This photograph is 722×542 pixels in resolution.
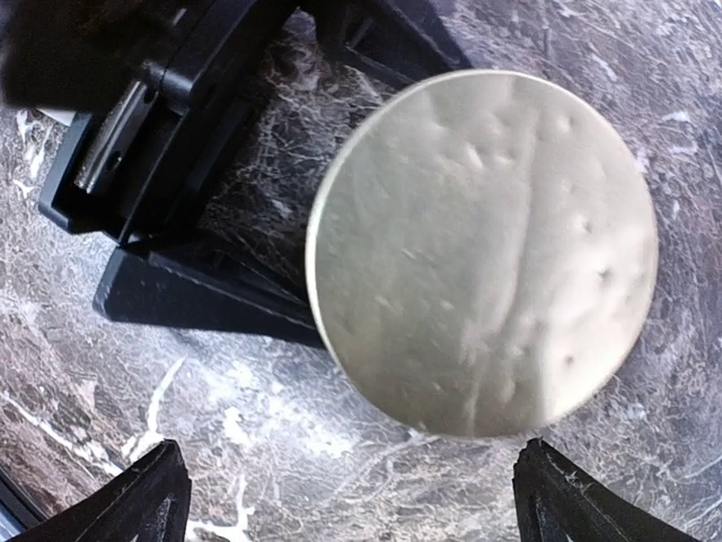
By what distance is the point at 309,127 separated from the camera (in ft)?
0.46

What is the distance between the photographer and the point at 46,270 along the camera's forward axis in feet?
0.49

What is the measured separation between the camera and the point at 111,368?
15.3cm

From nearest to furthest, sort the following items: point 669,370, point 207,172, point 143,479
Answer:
point 143,479 < point 207,172 < point 669,370

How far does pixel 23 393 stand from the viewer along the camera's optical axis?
15.7 cm

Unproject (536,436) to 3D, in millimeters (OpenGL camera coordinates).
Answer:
(85, -75, -151)

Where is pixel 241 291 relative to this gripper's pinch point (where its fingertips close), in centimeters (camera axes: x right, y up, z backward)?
(-2.7, 4.7, 0.0)

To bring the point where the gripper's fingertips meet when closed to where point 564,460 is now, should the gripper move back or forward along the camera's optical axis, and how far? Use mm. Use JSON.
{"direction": "back", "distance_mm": 18}

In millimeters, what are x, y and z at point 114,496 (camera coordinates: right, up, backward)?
(-50, -47, -62)

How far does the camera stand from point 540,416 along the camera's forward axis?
7.9 centimetres

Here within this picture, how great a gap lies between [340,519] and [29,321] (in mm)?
186

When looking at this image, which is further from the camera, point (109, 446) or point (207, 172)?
point (109, 446)

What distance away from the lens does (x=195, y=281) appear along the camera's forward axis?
88mm

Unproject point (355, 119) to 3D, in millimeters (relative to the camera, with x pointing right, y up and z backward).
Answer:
(2, 58, -140)

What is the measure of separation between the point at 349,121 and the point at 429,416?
109 mm

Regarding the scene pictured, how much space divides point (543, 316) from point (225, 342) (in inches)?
4.71

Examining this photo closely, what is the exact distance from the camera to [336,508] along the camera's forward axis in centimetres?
15.7

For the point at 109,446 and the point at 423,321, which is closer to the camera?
the point at 423,321

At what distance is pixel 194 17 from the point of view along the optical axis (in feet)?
0.24

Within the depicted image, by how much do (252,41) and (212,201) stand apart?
0.07 meters

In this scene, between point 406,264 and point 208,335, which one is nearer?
point 406,264

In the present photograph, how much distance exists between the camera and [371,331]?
7.7cm

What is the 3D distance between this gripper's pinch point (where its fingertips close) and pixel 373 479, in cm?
7.4

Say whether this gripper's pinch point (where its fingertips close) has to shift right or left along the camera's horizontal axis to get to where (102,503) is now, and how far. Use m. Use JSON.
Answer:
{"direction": "left", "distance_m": 0.052}

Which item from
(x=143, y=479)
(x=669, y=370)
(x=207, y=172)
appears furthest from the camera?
(x=669, y=370)

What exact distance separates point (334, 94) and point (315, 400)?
0.12 m

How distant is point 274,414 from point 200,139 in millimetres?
111
